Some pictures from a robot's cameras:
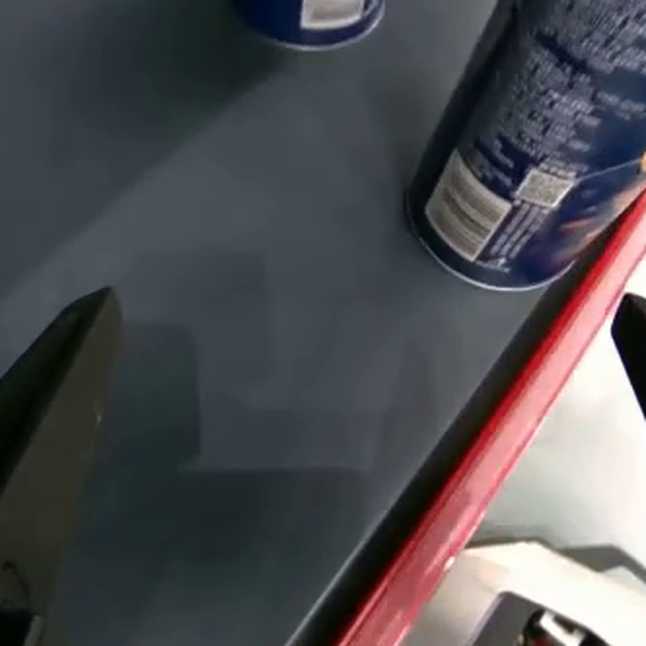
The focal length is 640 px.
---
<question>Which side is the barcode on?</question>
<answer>right</answer>
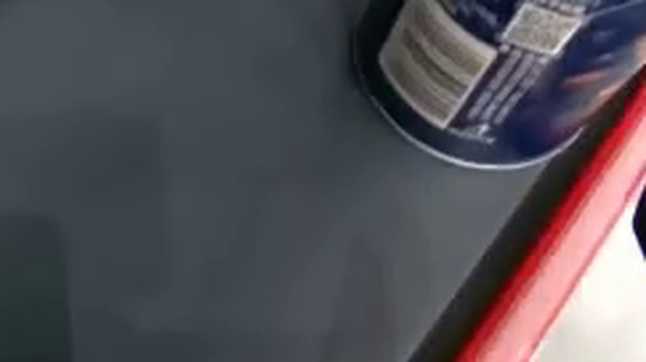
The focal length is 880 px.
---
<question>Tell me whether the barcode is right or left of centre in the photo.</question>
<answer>right</answer>
